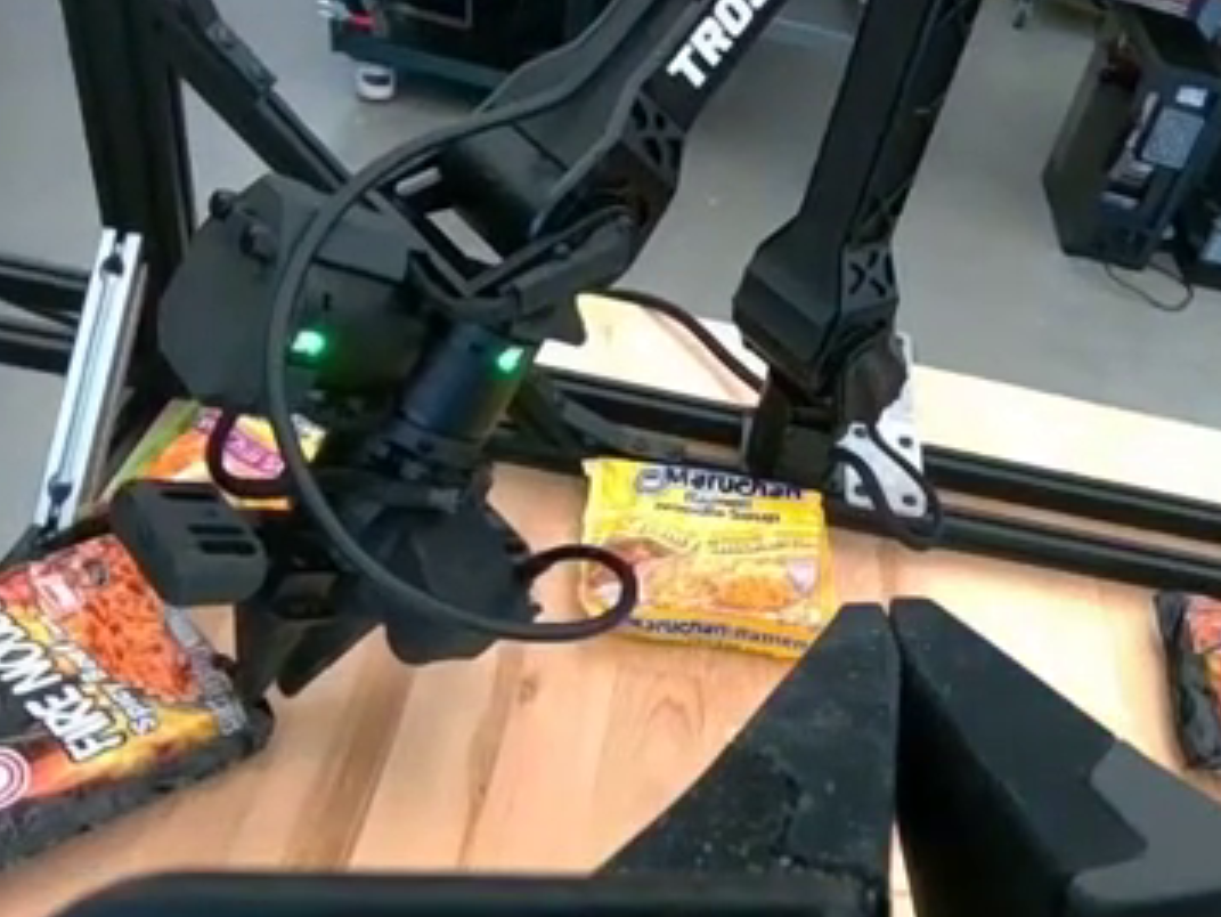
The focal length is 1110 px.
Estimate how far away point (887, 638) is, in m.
0.095
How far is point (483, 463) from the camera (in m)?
0.455
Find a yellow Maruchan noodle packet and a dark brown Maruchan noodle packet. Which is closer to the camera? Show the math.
Yellow Maruchan noodle packet: at (716, 532), depth ≈ 60.4 cm
Dark brown Maruchan noodle packet: at (70, 709), depth ≈ 44.1 cm
Depths: 44.1 < 60.4
Closer to the camera: dark brown Maruchan noodle packet
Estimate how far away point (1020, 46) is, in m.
4.019
